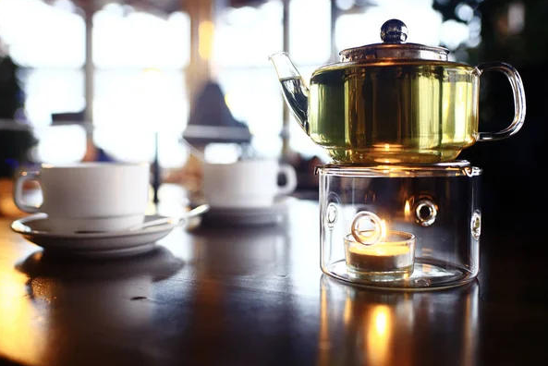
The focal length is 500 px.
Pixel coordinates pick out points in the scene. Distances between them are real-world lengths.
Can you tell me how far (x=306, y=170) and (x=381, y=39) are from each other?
3280 millimetres

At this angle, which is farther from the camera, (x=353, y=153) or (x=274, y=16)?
(x=274, y=16)

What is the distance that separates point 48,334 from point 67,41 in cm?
620

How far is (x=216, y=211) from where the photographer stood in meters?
0.70

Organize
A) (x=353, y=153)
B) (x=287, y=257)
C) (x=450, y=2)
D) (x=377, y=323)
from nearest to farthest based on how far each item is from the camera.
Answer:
1. (x=377, y=323)
2. (x=353, y=153)
3. (x=287, y=257)
4. (x=450, y=2)

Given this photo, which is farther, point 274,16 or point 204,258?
point 274,16

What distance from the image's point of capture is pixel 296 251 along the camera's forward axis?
50 centimetres

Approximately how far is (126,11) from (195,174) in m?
2.05

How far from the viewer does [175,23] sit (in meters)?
5.64

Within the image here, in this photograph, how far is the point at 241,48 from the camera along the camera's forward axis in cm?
550

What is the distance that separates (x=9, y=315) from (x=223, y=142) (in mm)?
2230

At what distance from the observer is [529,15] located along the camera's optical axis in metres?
1.25

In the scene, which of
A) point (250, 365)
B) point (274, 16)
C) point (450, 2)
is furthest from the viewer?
point (274, 16)

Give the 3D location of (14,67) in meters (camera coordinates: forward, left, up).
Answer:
(4.74, 2.47, 1.10)

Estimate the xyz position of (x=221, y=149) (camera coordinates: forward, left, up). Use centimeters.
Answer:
(554, 59, 37)

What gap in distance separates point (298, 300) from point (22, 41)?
6015 mm

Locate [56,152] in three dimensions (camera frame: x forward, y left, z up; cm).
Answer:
(564, 246, 35)

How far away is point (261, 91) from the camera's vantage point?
5.51 m

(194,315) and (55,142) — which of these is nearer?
(194,315)

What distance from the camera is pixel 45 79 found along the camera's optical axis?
581cm

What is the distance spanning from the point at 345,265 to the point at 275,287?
0.09 metres

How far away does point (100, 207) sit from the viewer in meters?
0.48

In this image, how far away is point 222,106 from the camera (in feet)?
9.22
